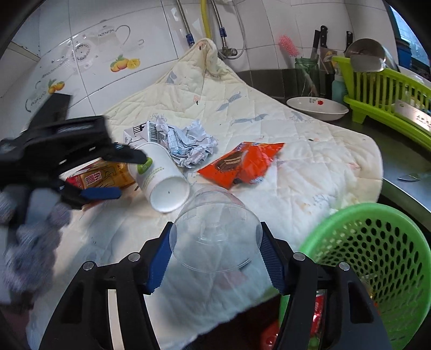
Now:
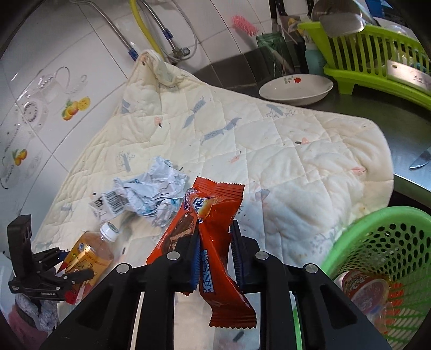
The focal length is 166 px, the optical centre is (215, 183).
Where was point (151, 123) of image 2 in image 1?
[190, 98]
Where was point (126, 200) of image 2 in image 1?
[164, 137]
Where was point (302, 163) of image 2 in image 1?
[311, 151]
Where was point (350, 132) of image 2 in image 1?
[352, 141]
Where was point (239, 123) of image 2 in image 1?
[265, 118]
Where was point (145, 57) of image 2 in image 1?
[202, 44]
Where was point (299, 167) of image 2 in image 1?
[309, 153]
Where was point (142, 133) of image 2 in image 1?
[180, 103]
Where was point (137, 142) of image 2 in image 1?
[173, 109]
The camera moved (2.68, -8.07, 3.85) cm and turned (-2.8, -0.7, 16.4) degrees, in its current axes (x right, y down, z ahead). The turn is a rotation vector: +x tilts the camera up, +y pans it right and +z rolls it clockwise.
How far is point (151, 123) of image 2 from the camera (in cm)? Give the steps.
In image 1: (190, 98)
Lens distortion: too large to triangulate
Estimated depth: about 36.8 cm
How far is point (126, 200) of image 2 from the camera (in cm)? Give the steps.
In image 1: (164, 137)
Lens distortion: too large to triangulate
Estimated depth: about 20.4 cm
